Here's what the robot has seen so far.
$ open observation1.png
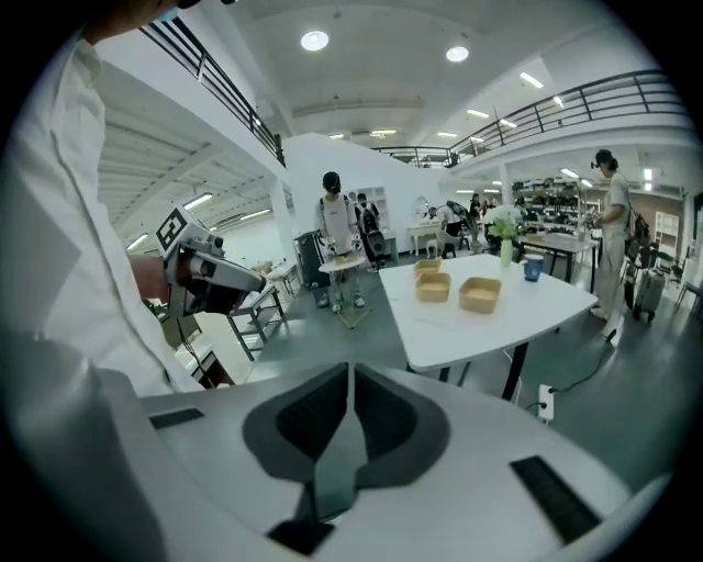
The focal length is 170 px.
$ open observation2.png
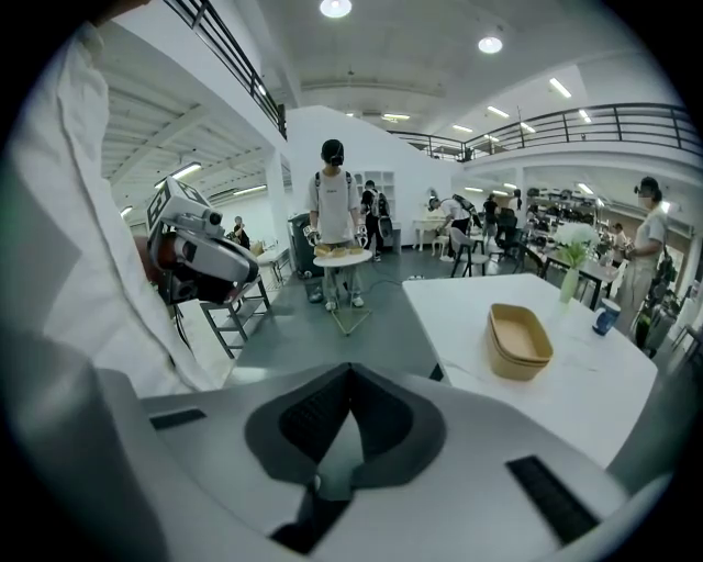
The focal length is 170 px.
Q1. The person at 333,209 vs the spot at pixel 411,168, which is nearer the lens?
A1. the person at 333,209

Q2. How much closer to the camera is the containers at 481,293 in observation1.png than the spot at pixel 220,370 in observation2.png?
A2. 0.85 m

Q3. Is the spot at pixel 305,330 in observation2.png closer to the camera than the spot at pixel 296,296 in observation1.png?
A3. yes

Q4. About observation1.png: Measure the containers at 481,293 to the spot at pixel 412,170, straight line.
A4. approximately 4.69 m

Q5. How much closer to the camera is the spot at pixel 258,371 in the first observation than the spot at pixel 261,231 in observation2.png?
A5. 3.01 m

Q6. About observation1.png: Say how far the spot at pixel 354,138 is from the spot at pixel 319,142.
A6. approximately 1.38 m

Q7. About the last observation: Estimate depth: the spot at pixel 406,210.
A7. approximately 3.61 m

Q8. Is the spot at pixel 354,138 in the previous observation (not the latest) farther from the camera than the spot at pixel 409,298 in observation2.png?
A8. yes

